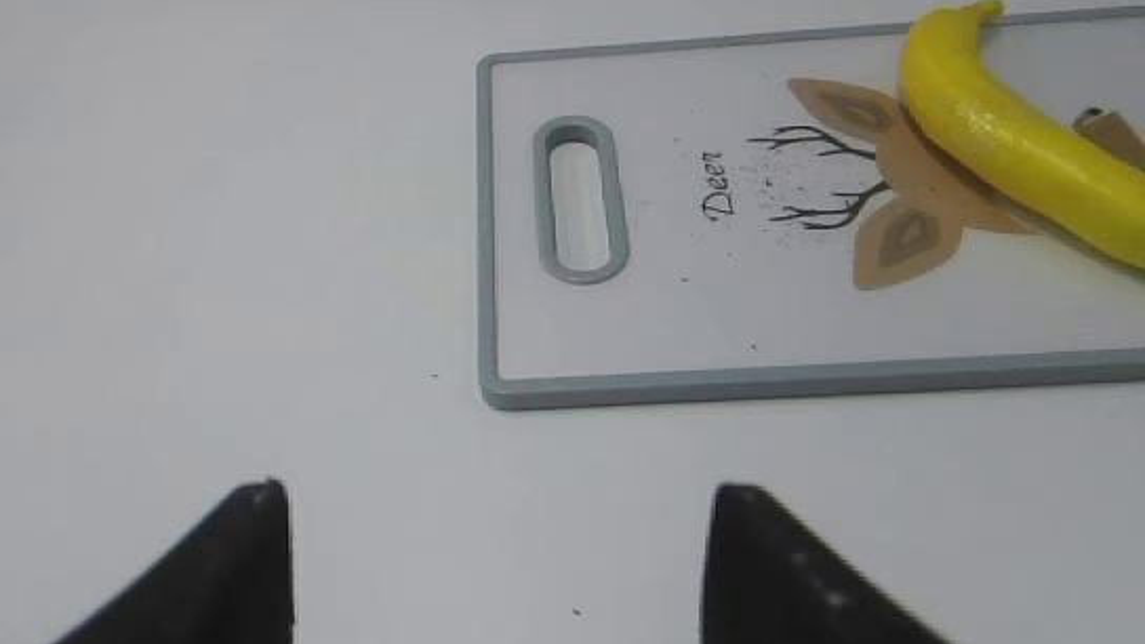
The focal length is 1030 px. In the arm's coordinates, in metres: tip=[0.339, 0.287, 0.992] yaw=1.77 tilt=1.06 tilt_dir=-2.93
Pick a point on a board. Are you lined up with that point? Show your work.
Board: pixel (685, 320)
Going straight down, the gripper lands: below the image
Gap right in the image ≈ 0.076 m
Gap up in the image ≈ 0.214 m
Image right, in the arm's axes = (cos(yaw), sin(yaw)) = (cos(1.77), sin(1.77)) = (-0.198, 0.980)
Image up, in the arm's axes = (-sin(yaw), cos(yaw)) = (-0.980, -0.198)
Move = gap right × image right + gap up × image up = 0.076 × (-0.198, 0.980) + 0.214 × (-0.980, -0.198) = (-0.225, 0.032) m
New position = tip + move = (0.339, 0.287) + (-0.225, 0.032) = (0.114, 0.319) m
Distance to move = √((-0.225)² + 0.032²) = 0.227 m
Lined up (within 0.02 m)? 0.227 ≥ 0.02, so no
